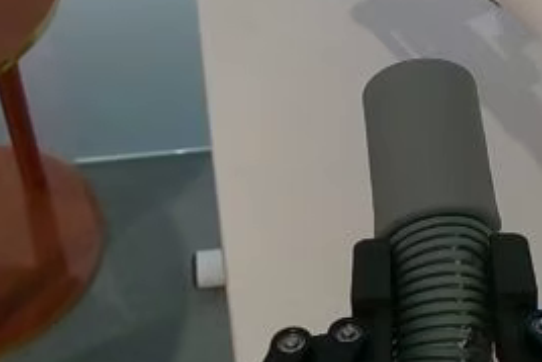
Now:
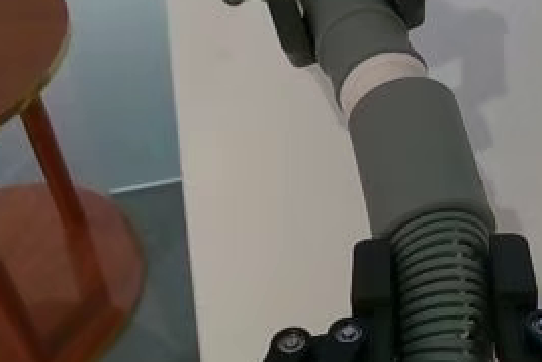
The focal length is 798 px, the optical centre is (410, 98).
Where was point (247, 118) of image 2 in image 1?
[273, 90]
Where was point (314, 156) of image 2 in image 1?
[336, 132]
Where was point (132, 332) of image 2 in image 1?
[87, 303]
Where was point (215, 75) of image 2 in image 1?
[242, 47]
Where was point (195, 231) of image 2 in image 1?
[224, 190]
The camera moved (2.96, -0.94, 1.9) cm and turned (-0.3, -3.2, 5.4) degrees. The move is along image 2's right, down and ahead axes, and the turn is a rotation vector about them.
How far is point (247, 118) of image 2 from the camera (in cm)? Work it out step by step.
In image 1: (273, 90)
Lens distortion: small
With the camera's turn undone = (273, 90) rotated by (0.3, 3.2, -5.4) degrees = (318, 97)
Parallax in x = 318 - 247 = 71 px
Pixels from centre = 318 - 410 = -92 px
Depth = (focal length · move right - pixels from centre · move ahead) / parallax = (798 · 2.96 - (-92) · 1.9) / 71 = (2362.08 - (-174.8)) / 71 = 2536.88 / 71 = 35.7 cm
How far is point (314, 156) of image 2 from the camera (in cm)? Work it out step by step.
In image 1: (336, 132)
Lens distortion: small
With the camera's turn undone = (336, 132) rotated by (0.3, 3.2, -5.4) degrees = (384, 132)
Parallax in x = 384 - 314 = 70 px
Pixels from centre = 384 - 410 = -26 px
Depth = (focal length · move right - pixels from centre · move ahead) / parallax = (798 · 2.96 - (-26) · 1.9) / 70 = (2362.08 - (-49.4)) / 70 = 2411.48 / 70 = 34.4 cm
